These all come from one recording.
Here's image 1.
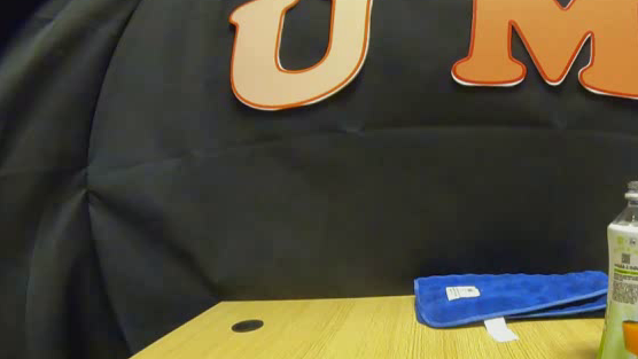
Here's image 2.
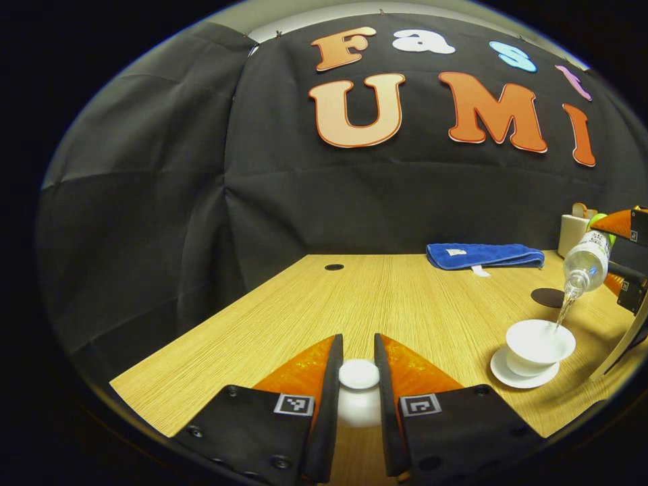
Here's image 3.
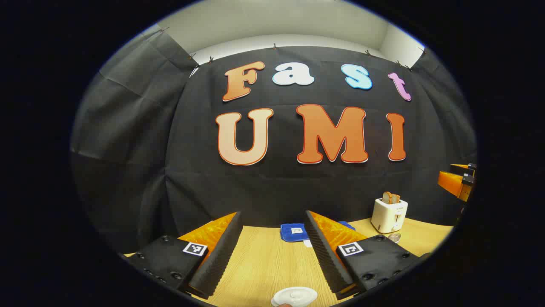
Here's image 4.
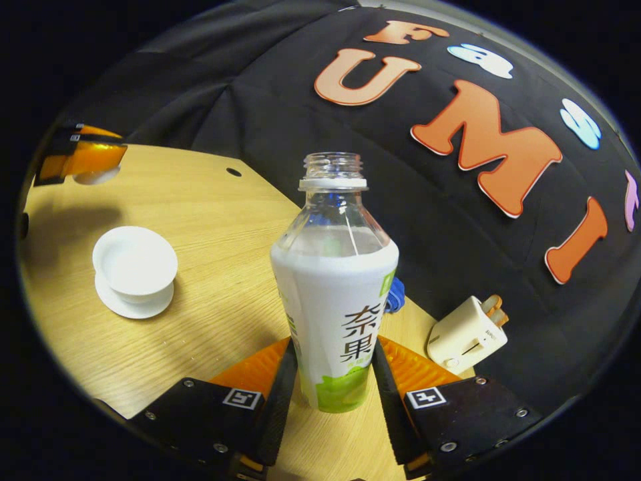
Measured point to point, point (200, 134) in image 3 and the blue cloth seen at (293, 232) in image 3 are 0.745 m apart.
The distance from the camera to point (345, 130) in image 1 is 0.639 m.
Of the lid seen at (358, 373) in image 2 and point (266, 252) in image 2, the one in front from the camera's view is the lid seen at (358, 373) in image 2.
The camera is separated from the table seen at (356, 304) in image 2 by 0.379 m.
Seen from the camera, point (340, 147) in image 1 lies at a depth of 0.643 m.
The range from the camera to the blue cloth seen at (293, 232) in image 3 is 0.529 m.
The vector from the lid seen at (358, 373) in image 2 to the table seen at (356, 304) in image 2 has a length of 0.292 m.
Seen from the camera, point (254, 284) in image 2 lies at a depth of 0.772 m.
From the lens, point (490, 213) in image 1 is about 0.547 m away.
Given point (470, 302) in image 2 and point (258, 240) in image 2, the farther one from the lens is point (258, 240) in image 2.
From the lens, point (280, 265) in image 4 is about 0.085 m away.
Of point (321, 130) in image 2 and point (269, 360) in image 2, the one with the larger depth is point (321, 130) in image 2.
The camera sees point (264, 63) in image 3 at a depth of 0.690 m.
